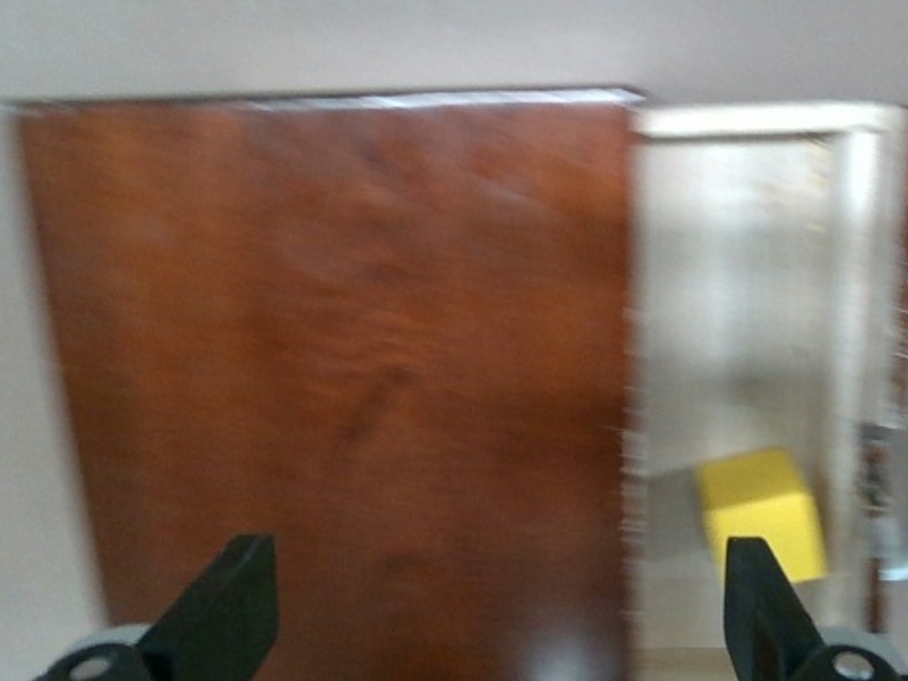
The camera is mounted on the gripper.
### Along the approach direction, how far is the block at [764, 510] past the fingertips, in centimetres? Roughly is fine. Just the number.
22

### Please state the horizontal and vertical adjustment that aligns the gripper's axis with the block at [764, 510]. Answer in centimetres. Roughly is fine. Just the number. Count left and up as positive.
[-12, -8]

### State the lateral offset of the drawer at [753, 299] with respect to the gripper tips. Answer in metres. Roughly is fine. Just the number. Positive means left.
-0.13

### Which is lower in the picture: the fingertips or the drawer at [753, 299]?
the fingertips

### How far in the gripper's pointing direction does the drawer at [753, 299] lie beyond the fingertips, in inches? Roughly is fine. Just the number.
12

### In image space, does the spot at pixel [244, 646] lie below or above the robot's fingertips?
below

